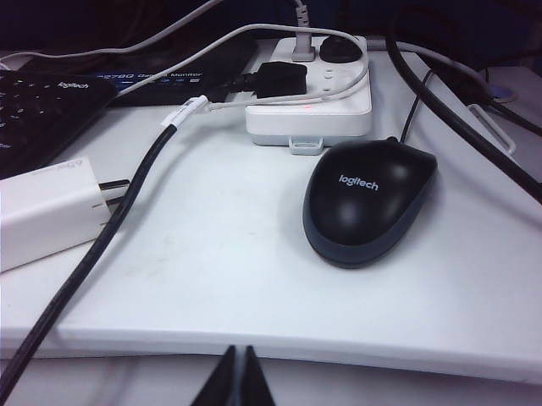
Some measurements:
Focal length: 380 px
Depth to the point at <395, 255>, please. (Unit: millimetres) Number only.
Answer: 198
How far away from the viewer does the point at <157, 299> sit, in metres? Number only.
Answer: 0.184
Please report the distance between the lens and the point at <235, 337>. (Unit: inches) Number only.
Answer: 6.6
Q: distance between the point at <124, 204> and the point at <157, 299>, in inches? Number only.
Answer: 2.5
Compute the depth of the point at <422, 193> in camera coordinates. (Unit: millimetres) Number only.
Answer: 204
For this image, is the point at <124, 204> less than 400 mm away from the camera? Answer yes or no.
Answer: yes
